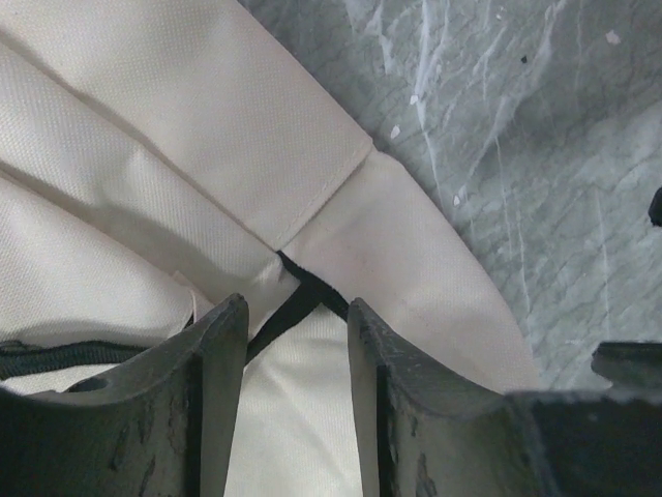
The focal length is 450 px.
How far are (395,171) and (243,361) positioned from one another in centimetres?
8.0

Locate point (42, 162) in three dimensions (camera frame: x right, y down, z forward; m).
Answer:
(-0.079, -0.024, 0.118)

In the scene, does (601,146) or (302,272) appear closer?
(302,272)

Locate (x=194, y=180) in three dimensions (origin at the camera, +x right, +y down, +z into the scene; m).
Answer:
(-0.042, -0.021, 0.136)

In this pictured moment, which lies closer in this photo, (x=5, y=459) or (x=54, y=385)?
(x=5, y=459)

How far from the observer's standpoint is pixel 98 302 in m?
0.13

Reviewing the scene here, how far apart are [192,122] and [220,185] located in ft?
0.07

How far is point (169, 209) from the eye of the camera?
0.13 m

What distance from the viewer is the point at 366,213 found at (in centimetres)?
15.3

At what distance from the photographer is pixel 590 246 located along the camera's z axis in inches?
7.40

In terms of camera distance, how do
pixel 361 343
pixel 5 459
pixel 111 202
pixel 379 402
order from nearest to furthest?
pixel 5 459 → pixel 379 402 → pixel 361 343 → pixel 111 202

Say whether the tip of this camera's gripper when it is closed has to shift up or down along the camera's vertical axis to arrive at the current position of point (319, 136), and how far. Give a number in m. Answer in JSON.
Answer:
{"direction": "up", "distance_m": 0.054}

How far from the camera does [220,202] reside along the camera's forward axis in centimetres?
14.1

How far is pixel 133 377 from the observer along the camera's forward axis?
7.8 centimetres

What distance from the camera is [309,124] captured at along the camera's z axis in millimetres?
139

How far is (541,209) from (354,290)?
8.7 centimetres

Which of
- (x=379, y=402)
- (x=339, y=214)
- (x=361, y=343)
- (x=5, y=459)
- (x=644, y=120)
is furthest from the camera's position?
(x=644, y=120)

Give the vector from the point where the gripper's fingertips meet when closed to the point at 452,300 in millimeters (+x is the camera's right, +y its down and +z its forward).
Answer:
(53, 0, 7)

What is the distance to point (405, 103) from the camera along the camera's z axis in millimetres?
167

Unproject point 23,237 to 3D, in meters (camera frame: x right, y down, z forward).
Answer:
(-0.084, -0.003, 0.118)

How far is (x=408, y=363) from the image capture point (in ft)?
0.29

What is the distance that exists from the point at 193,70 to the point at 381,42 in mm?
72

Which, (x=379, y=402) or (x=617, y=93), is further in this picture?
(x=617, y=93)

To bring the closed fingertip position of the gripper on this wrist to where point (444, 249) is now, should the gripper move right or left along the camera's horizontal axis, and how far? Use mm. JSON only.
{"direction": "right", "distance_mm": 50}

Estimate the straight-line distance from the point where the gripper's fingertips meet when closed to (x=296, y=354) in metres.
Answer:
0.03

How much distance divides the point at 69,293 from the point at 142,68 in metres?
0.07

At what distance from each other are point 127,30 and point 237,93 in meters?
0.03
